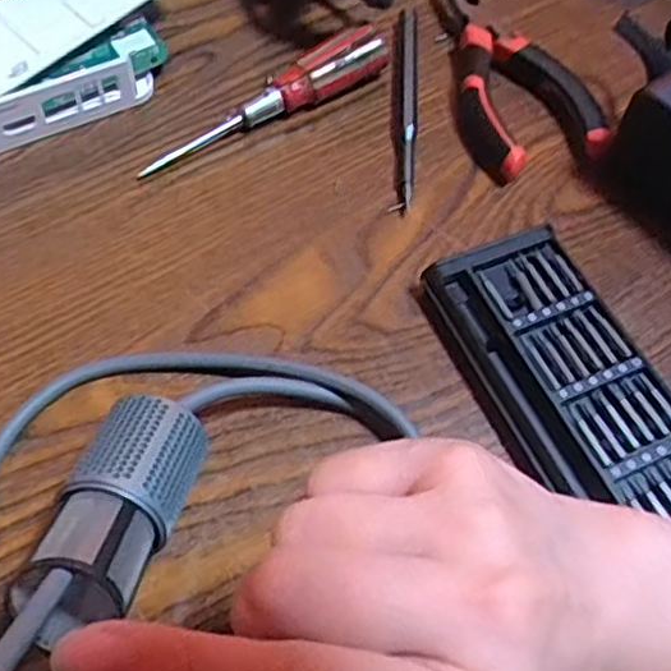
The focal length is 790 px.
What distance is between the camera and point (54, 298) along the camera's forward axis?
1.106 ft

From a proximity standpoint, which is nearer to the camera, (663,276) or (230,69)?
(663,276)

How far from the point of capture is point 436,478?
6.83 inches

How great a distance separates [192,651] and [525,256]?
25.0 cm

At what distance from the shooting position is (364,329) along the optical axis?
0.34 meters

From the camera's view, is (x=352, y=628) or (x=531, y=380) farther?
(x=531, y=380)

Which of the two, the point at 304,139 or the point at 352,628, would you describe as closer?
the point at 352,628

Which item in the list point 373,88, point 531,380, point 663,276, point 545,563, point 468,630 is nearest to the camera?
point 468,630

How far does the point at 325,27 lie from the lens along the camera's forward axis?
1.406 feet

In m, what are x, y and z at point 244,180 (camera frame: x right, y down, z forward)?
(-0.043, -0.073, 0.372)

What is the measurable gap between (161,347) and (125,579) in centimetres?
11.6

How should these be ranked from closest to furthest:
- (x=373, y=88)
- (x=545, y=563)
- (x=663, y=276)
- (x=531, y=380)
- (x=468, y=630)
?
1. (x=468, y=630)
2. (x=545, y=563)
3. (x=531, y=380)
4. (x=663, y=276)
5. (x=373, y=88)

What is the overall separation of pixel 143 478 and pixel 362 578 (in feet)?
0.39

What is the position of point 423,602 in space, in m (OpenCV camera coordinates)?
(0.017, 0.051, 0.152)

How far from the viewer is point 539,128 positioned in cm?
39.5

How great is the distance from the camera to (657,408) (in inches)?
12.08

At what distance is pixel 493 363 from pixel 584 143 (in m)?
0.13

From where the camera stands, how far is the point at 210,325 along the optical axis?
334mm

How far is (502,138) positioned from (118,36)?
19.9cm

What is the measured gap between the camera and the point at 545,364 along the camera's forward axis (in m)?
0.31

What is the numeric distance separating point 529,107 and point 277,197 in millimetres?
141

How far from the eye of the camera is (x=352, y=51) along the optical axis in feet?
1.27

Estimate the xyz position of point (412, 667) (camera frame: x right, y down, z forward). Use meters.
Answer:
(0.014, 0.061, 0.147)
